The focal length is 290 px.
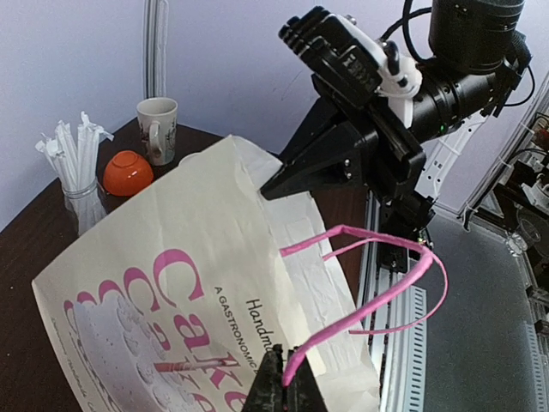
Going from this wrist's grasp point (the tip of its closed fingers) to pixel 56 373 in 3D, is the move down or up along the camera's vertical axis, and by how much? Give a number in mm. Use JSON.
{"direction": "down", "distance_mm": 174}

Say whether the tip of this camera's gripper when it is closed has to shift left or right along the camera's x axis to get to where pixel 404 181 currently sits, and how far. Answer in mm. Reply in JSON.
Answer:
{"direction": "right", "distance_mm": 76}

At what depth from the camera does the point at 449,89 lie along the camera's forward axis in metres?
0.164

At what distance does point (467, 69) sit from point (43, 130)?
71.6 centimetres

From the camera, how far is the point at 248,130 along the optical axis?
799 mm

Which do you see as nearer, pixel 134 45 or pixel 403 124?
pixel 403 124

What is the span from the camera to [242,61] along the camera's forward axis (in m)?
0.671

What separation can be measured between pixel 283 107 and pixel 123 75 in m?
0.456

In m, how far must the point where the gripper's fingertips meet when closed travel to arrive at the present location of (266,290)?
0.036

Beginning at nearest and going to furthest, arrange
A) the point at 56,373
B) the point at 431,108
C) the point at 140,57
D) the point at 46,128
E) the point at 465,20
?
the point at 465,20, the point at 431,108, the point at 56,373, the point at 46,128, the point at 140,57

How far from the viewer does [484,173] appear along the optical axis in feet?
2.168

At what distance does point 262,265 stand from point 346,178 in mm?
104

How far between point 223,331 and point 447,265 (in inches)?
24.64

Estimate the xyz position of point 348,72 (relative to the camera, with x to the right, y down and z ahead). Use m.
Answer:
(0.028, -0.060, 0.110)

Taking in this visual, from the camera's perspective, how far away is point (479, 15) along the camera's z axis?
10.4cm

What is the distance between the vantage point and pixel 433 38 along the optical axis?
0.482 ft

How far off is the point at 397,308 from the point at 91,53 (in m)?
0.862

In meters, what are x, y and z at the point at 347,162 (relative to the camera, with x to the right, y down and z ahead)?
(0.042, -0.034, 0.183)

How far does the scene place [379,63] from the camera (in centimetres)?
11.0

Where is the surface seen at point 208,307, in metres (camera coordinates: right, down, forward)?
(-0.037, 0.045, 0.132)

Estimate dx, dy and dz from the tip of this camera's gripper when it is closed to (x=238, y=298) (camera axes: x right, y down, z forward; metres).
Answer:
(-0.021, -0.014, 0.033)

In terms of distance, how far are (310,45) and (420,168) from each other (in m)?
0.106

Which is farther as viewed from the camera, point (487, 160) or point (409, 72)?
point (487, 160)

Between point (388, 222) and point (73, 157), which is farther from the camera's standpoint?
point (388, 222)

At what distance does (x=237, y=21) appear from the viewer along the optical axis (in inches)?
23.77

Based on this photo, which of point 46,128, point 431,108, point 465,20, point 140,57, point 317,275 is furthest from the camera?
point 140,57

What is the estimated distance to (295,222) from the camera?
0.754ft
